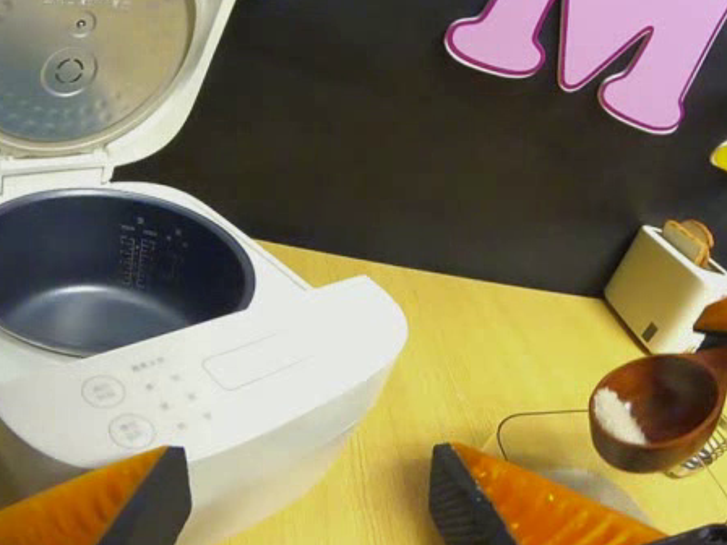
<question>Report the point-to-point distance between the open rice cooker located at (122, 328) and the spot at pixel (724, 451). Measure in mm.</question>
<answer>694mm</answer>
<question>depth from camera for the open rice cooker located at (122, 328)
Measure in mm.</question>
<answer>408mm</answer>
<question>From the camera's viewpoint, is the spot at pixel (135, 257) closer in than the spot at pixel (133, 369)?</question>
<answer>no</answer>
<question>How much depth separates the spot at pixel (216, 357) from the spot at pixel (451, 330), in mm?</question>
<answer>433mm</answer>
<question>Depth check: is the spot at pixel (430, 198) in front of the spot at pixel (158, 198) from the camera's point of view?</question>
<answer>no</answer>
